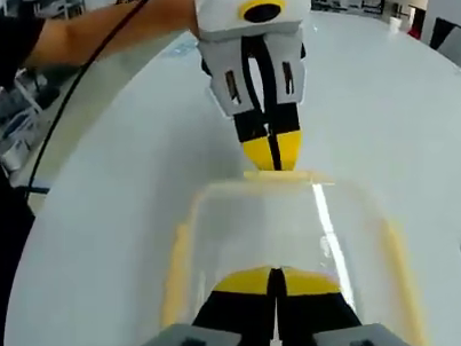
<question>which is nearer, the spot at <230, 115> or the spot at <126, 204></question>
<answer>It looks like the spot at <230, 115> is nearer.</answer>
<question>Distance of the spot at <302, 195> from the lens in inches?</question>
<answer>Approximately 10.2 inches.</answer>
<question>How far is it from the spot at <419, 225> over to the spot at <302, 195> in inches?</question>
<answer>It's about 5.6 inches.</answer>
<question>What's the range from the camera to the spot at <337, 33> in inches?</question>
<answer>About 30.7 inches.</answer>
<question>Estimate the distance between the camera and the spot at <437, 279>. Use inches.</question>
<answer>It's 6.1 inches away.</answer>
